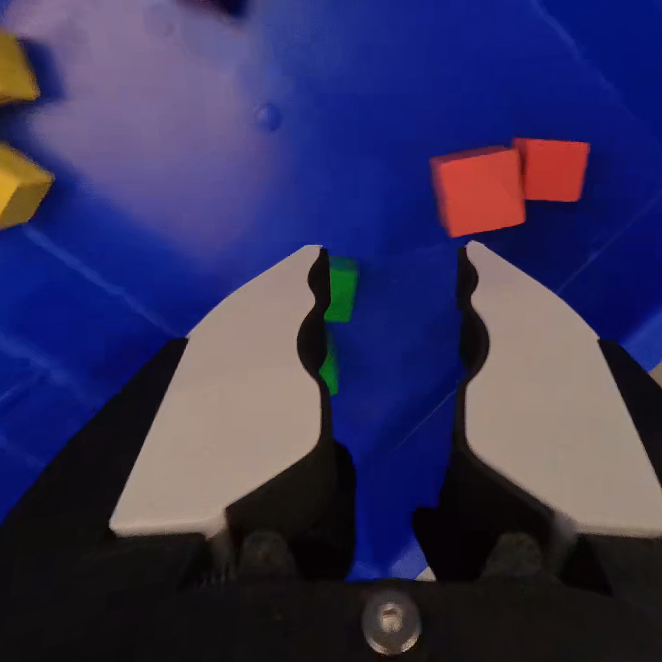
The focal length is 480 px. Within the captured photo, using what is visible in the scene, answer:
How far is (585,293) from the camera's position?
6.90 inches

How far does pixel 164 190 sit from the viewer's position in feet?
0.600

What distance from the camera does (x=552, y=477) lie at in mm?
65

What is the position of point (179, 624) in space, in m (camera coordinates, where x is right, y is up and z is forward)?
(-0.014, -0.029, 0.054)

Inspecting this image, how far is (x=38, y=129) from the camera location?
0.177 m

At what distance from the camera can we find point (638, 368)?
7.9cm

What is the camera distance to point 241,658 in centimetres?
5.1

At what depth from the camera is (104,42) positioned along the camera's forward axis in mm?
164

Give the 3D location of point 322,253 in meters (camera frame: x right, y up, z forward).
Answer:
(-0.001, 0.020, 0.119)

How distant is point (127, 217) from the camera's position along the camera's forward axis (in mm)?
188

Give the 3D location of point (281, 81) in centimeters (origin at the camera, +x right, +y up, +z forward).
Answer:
(-1.6, 8.9, 16.5)

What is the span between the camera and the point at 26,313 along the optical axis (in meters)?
0.168
